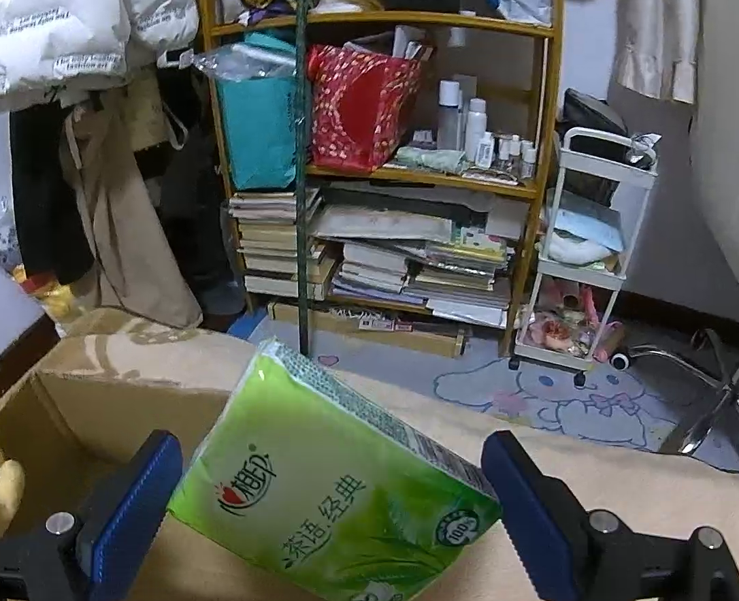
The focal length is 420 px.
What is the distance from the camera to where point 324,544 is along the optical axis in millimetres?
92

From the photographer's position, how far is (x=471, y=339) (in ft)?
3.436

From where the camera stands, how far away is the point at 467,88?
81.6 centimetres

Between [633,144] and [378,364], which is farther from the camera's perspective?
[378,364]

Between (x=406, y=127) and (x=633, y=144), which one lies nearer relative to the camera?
(x=633, y=144)

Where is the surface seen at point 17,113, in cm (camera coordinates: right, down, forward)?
(-73.1, -41.6, 58.9)

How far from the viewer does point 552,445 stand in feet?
1.127

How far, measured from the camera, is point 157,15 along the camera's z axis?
1.895 ft

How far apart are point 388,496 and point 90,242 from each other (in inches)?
40.47

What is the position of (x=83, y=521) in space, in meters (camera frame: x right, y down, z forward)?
(-0.056, 0.044, 0.060)

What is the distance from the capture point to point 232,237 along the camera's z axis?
3.222 ft

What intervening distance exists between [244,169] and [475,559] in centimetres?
82.2

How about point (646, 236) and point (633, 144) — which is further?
point (646, 236)

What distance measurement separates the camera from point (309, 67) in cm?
71.9

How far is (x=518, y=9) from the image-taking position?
58.9 cm

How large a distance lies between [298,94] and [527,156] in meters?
0.474

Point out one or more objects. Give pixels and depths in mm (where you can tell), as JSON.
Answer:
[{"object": "box", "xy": [75, 414], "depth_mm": 247}, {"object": "green tissue pack", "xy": [327, 496], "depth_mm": 90}, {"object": "beige rug", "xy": [685, 499]}, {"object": "white cart", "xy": [586, 251], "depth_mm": 771}]

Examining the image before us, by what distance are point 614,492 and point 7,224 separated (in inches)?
49.55
